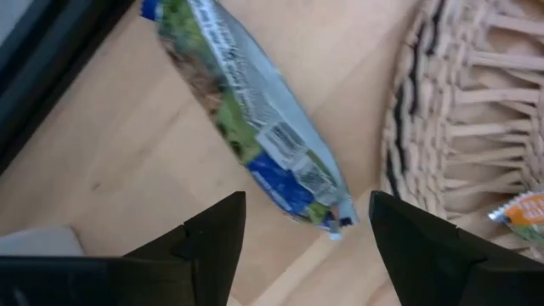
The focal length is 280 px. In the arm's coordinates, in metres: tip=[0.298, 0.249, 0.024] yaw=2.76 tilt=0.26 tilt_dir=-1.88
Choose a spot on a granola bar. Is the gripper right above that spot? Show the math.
Granola bar: at (254, 127)
Spot straight below the gripper: (298, 197)
Offset right in the picture: about -0.019 m
Offset up in the picture: about 0.030 m
Picture right, in the arm's axes = (cos(yaw), sin(yaw)) = (cos(2.76), sin(2.76)) = (-0.928, 0.372)
Picture up, in the arm's axes = (-sin(yaw), cos(yaw)) = (-0.372, -0.928)
Move = offset right * picture right + offset up * picture up = -0.019 * (-0.928, 0.372) + 0.030 * (-0.372, -0.928) = (0.006, -0.035) m
Goal = tip + move = (0.298, 0.249) + (0.006, -0.035) = (0.304, 0.214) m
Length of the move = sqrt(0.006^2 + (-0.035)^2) = 0.036 m
Lined up (within 0.02 m)? 0.036 >= 0.02, so no
